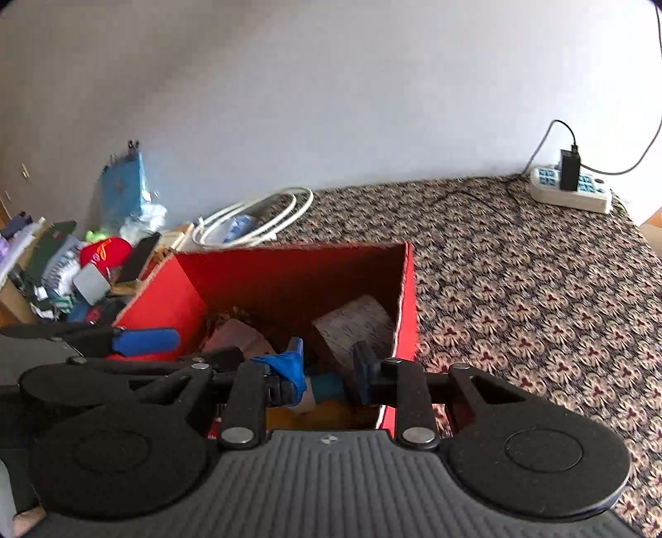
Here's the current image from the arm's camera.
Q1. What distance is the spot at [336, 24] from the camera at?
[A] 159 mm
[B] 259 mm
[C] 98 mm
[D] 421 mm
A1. [D] 421 mm

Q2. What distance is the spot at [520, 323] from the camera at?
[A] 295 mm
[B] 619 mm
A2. [A] 295 mm

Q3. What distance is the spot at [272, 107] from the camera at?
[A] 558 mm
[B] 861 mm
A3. [A] 558 mm

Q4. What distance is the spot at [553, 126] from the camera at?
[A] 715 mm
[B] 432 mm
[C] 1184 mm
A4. [B] 432 mm

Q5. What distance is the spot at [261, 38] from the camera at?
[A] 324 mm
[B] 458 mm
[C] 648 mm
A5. [B] 458 mm

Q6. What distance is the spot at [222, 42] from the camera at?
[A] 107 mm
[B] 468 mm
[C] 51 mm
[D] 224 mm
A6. [B] 468 mm

